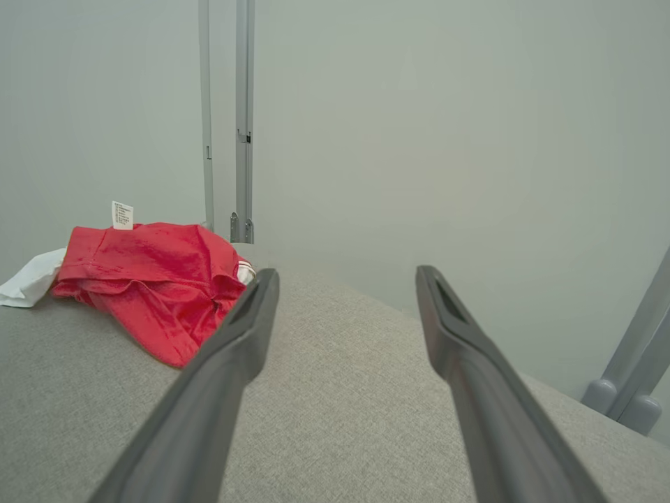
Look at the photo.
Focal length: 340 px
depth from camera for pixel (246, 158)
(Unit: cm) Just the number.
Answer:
102.7
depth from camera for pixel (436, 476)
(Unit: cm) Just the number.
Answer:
23.6
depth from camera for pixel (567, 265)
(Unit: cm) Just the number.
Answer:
56.8
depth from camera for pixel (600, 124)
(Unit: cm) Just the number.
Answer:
49.4
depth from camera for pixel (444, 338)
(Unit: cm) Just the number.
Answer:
8.0
